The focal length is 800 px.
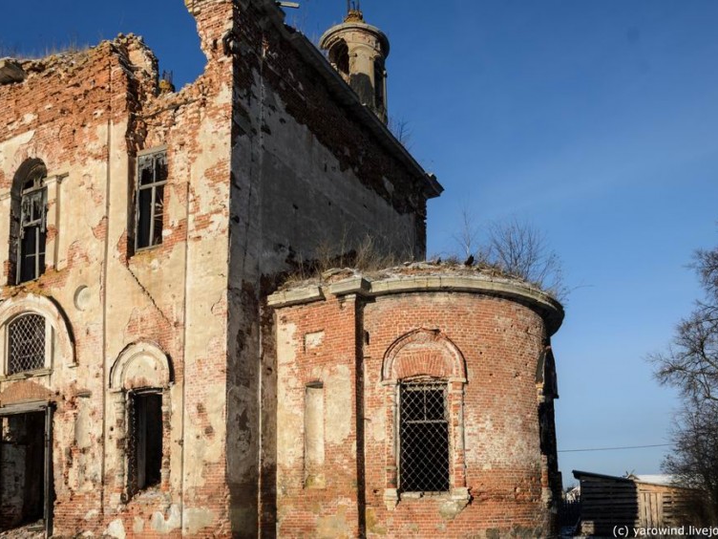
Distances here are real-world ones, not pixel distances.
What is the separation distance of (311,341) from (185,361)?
2.02 m

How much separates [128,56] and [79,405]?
6.44 m

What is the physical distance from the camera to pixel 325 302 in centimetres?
1299

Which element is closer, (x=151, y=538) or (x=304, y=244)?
(x=151, y=538)

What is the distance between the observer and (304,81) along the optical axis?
15.6 meters

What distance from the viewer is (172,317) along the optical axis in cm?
1300

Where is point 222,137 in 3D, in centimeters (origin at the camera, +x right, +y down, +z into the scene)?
(-222, -216, 1310)

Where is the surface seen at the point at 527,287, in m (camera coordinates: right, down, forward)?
(2.74, 0.29, 12.97)

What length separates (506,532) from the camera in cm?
1191

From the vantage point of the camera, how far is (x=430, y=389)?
1244cm

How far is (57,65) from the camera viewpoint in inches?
607

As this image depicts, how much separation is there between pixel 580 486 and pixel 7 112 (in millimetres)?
16053

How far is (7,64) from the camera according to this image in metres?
15.6

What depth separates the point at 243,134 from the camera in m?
13.4

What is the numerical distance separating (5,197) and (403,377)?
29.3 feet

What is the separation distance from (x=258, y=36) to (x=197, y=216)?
138 inches

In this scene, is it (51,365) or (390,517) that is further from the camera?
(51,365)

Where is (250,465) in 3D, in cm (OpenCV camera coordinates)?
(-168, 304, 1240)

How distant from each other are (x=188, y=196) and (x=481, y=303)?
5.13m

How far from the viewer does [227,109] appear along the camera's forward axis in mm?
13160
